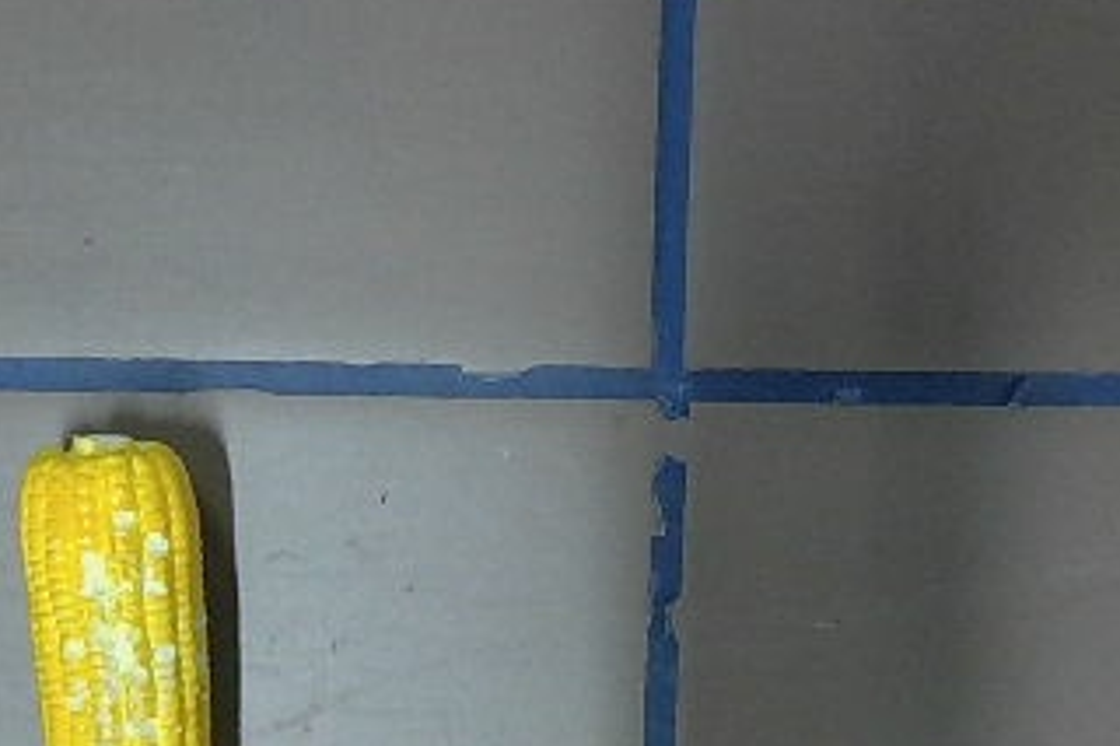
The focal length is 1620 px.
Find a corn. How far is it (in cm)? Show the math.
Pixel: (106, 513)
Edges: (42, 736), (209, 722)
Span in pixels = √((209 − 42)² + (736 − 722)²) = 168 px
True span ≈ 4.8 cm
Distance from the camera = focal length × true span / span in pixels = 1620 × 4.8 / 168 = 46.3 cm
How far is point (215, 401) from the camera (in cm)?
48.9
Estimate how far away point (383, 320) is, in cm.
48.2
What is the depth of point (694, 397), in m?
0.48
